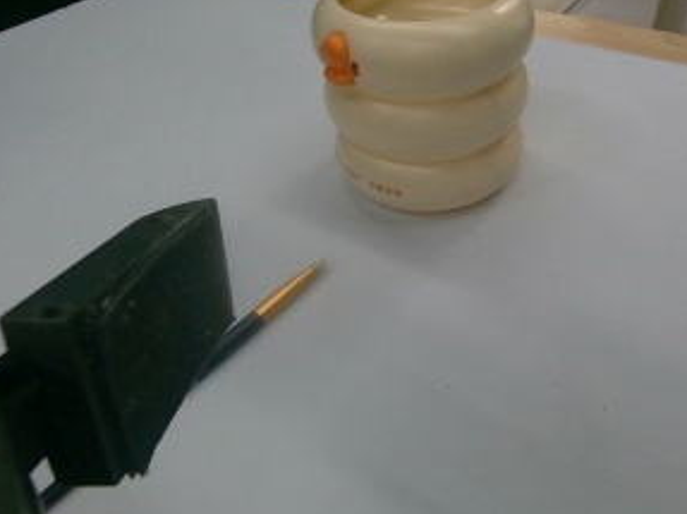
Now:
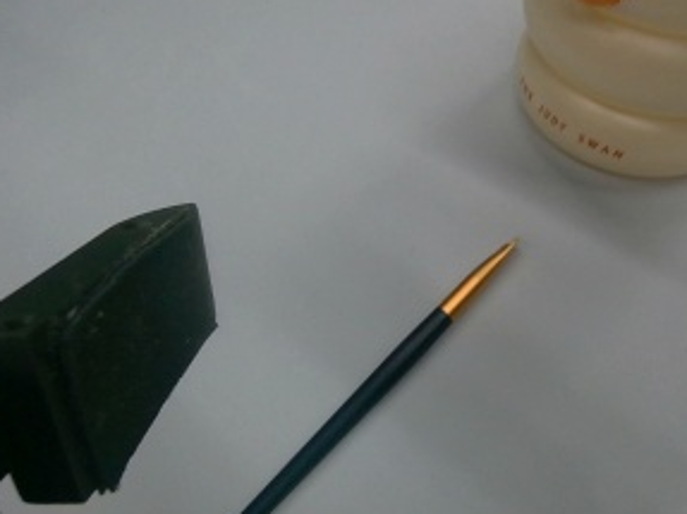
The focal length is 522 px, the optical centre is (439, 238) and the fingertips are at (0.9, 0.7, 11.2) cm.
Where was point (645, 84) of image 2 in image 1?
[395, 138]
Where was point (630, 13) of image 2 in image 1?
[367, 88]
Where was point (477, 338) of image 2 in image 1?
[283, 333]
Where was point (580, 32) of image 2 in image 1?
[347, 107]
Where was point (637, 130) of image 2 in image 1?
[407, 173]
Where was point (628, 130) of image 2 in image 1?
[400, 174]
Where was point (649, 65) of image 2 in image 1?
[393, 123]
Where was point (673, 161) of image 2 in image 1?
[440, 195]
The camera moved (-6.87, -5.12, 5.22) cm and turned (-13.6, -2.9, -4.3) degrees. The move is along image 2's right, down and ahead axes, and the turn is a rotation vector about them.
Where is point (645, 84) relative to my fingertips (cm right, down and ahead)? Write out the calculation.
In image 1: (395, 138)
Lens distortion: small
With the camera's turn undone = (395, 138) rotated by (13.6, 2.9, 4.3) degrees = (432, -1)
Shift in x = 432 - 645 = -213 px
Pixels from centre = 432 - 439 = -7 px
Depth = (focal length × move right - pixels from centre × move ahead) / shift = (522 × (-6.87) - (-7) × 5.22) / (-213) = (-3586.14 - (-36.54)) / (-213) = -3549.6 / (-213) = 16.7 cm
Right of the camera = (x - centre x) × depth / focal length = (645 - 439) × 16.7 / 522 = 6.6 cm
Down from the camera = (y - centre y) × depth / focal length = (84 - 238) × 16.7 / 522 = -4.9 cm
Offset = (right, down, depth) - fingertips = (6.6, -4.9, 16.7) - (0.9, 0.7, 11.2) = (5.7, -5.6, 5.5) cm
Would closing now pinch that exact spot? no
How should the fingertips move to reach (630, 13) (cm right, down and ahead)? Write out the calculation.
In image 1: (367, 88)
Lens distortion: small
With the camera's turn undone = (367, 88) rotated by (13.6, 2.9, 4.3) degrees = (405, -62)
Shift in x = 405 - 630 = -225 px
Pixels from centre = 405 - 439 = -34 px
Depth = (focal length × move right - pixels from centre × move ahead) / shift = (522 × (-6.87) - (-34) × 5.22) / (-225) = (-3586.14 - (-177.48)) / (-225) = -3408.66 / (-225) = 15.1 cm
Right of the camera = (x - centre x) × depth / focal length = (630 - 439) × 15.1 / 522 = 5.5 cm
Down from the camera = (y - centre y) × depth / focal length = (13 - 238) × 15.1 / 522 = -6.5 cm
Offset = (right, down, depth) - fingertips = (5.5, -6.5, 15.1) - (0.9, 0.7, 11.2) = (4.6, -7.2, 3.9) cm
Would closing now pinch that exact spot? no
